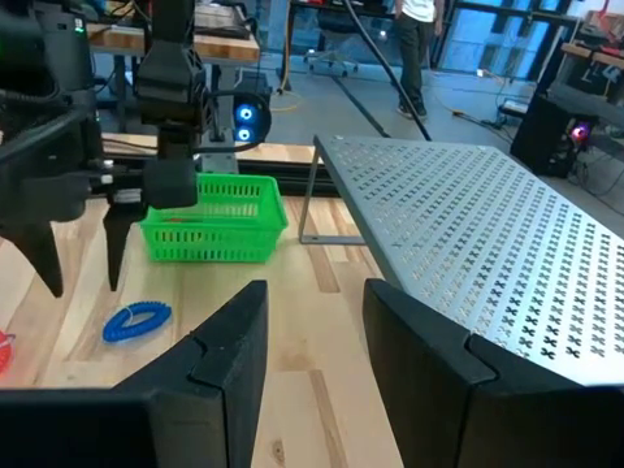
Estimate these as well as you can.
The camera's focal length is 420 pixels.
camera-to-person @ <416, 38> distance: 347.7 cm
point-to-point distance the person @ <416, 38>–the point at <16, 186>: 374.3 cm
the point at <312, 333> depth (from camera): 39.8 cm
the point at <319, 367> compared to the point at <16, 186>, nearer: the point at <16, 186>
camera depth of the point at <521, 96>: 405.1 cm
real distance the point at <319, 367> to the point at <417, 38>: 364.8 cm
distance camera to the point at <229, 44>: 123.5 cm
